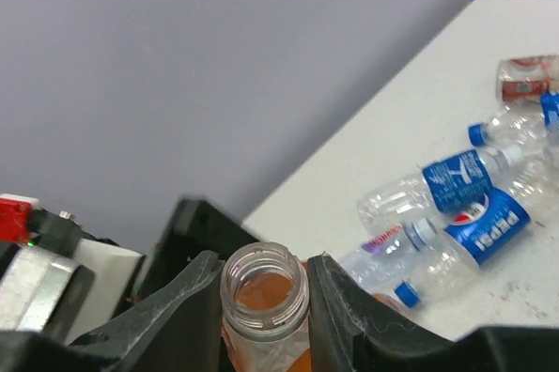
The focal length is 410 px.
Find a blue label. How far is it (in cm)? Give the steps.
Location: (494, 219)
Opposite edges: (463, 246), (515, 200)
Size in the image = √((515 - 463)² + (246 - 200)²) = 69 px
Real size ≈ 7.5 cm
Distance = focal length · real size / size in the image = 410 · 7.5 / 69 = 44.6 cm
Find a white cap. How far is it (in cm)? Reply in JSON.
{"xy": [513, 151], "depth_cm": 49.2}
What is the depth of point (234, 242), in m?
0.235
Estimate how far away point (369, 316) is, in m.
0.086
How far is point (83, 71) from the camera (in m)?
0.573
